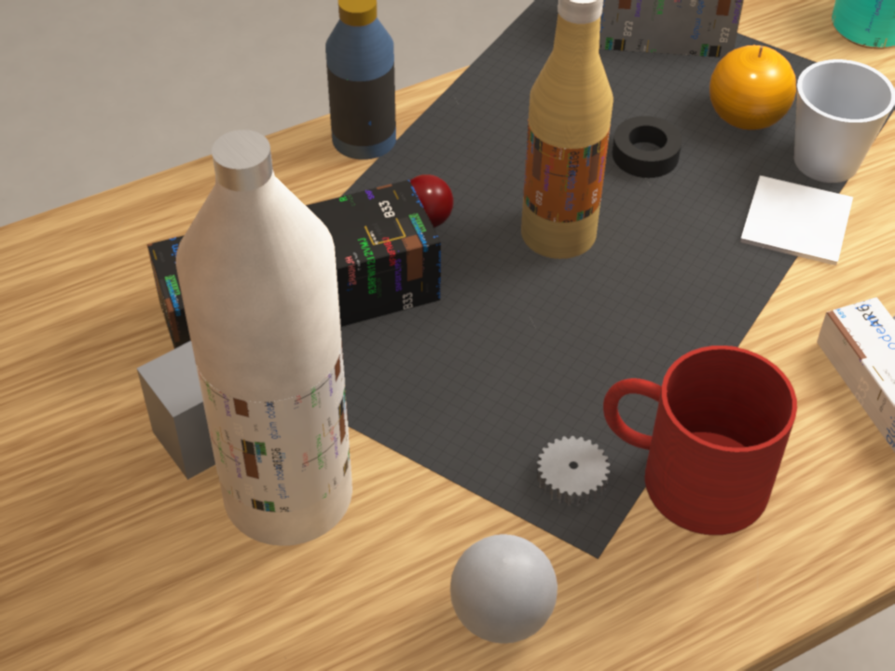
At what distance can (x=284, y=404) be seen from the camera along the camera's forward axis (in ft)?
2.710

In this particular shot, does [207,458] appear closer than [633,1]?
Yes

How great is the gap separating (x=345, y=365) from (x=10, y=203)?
4.683 ft

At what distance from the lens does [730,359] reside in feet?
3.064

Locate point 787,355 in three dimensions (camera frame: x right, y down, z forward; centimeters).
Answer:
(25.1, 1.5, 104.9)

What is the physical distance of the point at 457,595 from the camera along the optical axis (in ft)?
2.836

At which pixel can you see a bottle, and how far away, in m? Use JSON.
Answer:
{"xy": [361, 82], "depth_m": 1.120}

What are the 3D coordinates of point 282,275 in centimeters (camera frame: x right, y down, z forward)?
(-8.9, -3.2, 75.9)

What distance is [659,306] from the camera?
3.539ft

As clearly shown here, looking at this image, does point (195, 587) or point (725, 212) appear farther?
point (725, 212)

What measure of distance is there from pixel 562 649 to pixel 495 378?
8.66 inches

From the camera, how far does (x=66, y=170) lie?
7.705 feet

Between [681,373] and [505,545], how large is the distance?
0.170 m

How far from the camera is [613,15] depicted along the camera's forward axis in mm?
1250

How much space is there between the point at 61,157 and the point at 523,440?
1585 mm

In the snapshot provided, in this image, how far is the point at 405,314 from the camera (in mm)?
1071

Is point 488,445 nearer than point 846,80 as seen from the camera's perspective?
Yes

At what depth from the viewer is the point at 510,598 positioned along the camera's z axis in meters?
0.848
